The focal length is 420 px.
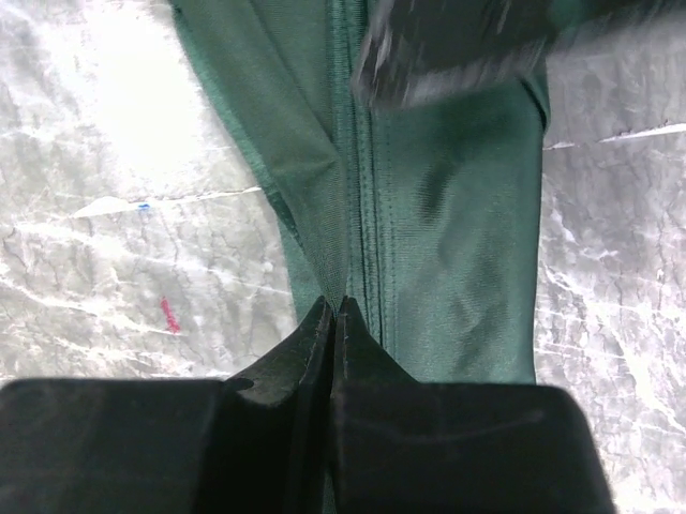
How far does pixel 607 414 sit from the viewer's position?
8.53 inches

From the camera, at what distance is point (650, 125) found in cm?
19.2

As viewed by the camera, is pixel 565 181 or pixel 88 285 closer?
pixel 88 285

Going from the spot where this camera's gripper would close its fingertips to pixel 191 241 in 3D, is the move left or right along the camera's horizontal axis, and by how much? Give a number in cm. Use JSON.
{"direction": "left", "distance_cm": 6.0}

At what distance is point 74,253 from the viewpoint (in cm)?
16.7

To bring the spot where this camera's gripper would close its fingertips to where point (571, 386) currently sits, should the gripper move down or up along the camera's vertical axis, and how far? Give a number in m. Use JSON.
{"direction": "down", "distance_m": 0.048}

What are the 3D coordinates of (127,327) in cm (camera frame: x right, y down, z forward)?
(-9.4, 3.0, 17.5)

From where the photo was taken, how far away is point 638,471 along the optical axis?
0.742ft

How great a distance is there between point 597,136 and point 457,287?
94 mm

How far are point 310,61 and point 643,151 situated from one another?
0.517ft

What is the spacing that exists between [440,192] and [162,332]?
0.431 feet

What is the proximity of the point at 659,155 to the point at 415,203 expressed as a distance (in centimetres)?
12.2

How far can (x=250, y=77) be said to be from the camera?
0.524 feet

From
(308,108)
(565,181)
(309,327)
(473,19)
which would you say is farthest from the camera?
(565,181)

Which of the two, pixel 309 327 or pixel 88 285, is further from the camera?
pixel 88 285

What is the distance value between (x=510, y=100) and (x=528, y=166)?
2.9 cm

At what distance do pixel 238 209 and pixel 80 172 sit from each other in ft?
0.201

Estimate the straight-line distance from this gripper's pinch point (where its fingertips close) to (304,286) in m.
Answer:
0.034

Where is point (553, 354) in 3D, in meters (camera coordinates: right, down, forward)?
(0.099, 0.049, 0.206)

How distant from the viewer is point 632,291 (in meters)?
0.206

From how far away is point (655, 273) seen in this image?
0.677 ft

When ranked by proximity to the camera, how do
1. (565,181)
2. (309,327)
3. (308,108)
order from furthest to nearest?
(565,181) → (308,108) → (309,327)

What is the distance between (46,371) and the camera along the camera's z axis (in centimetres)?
17.3

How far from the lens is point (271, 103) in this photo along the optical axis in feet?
0.532

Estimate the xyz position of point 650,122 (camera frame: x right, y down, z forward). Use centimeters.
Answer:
(13.8, -6.1, 19.2)

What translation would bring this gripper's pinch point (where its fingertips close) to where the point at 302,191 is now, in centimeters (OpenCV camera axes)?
(-1.4, -4.3, 1.6)

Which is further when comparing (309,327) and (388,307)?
(388,307)
